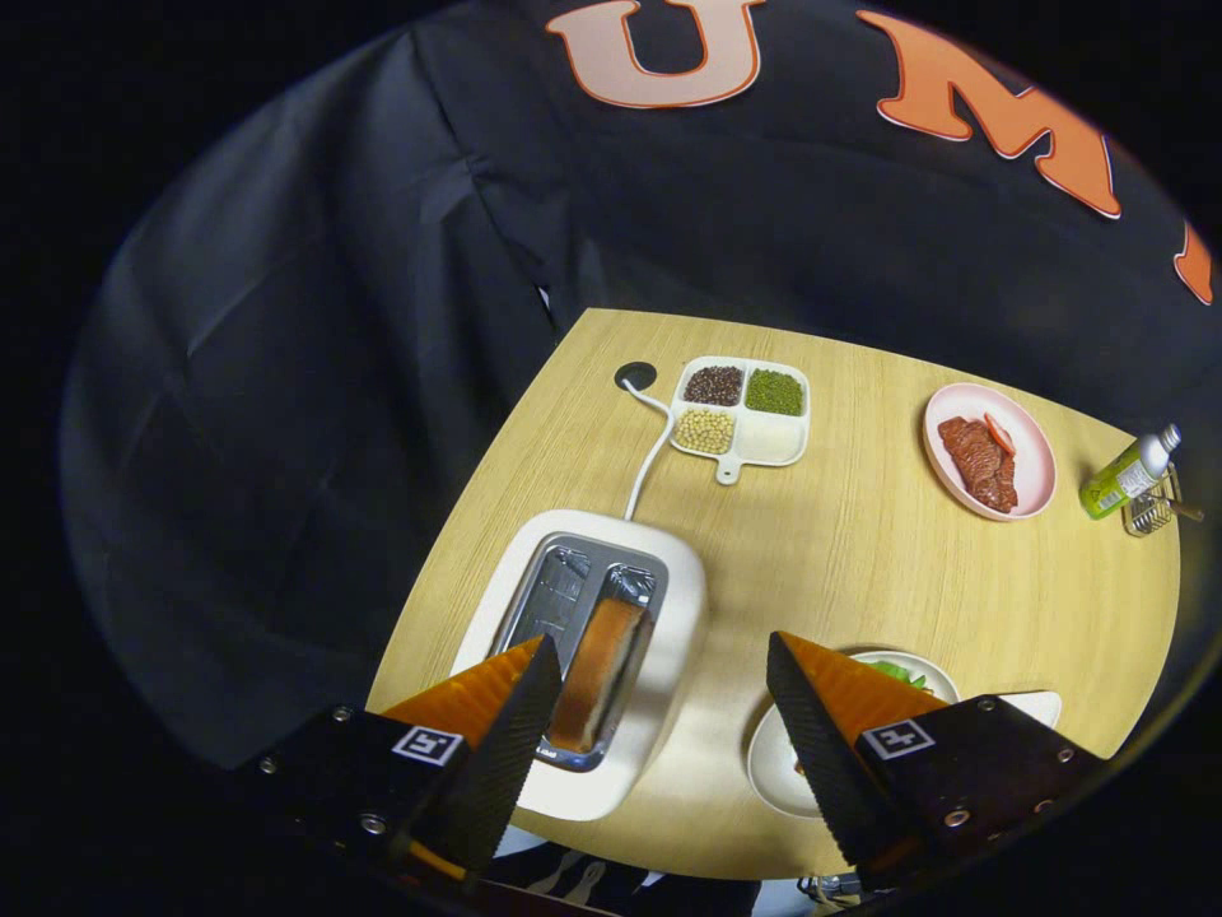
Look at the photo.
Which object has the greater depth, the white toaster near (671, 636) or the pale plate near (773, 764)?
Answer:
The pale plate lies farther out.
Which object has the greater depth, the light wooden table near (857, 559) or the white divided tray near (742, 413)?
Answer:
The white divided tray lies farther out.
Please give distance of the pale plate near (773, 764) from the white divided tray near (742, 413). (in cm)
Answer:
Close to 41.8 cm.
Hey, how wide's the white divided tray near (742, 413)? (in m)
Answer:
Approximately 0.163 m.
